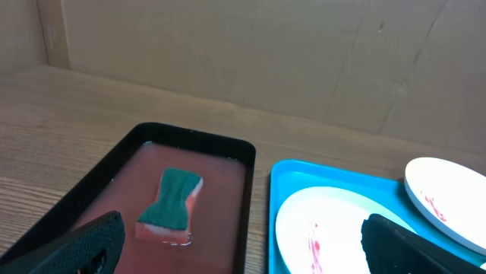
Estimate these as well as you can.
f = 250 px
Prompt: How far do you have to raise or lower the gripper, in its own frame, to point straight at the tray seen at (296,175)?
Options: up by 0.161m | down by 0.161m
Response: down by 0.161m

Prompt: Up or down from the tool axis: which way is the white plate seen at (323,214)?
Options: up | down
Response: down

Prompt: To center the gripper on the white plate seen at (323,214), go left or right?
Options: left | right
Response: right

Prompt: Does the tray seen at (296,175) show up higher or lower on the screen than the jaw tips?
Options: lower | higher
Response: higher

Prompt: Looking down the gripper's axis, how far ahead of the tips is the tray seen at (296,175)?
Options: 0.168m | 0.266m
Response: 0.266m

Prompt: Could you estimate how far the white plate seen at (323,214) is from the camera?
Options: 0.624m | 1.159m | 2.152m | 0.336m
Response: 0.336m

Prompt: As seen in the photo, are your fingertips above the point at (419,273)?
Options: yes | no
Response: yes

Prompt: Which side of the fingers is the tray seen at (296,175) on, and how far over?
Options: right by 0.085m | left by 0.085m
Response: right by 0.085m

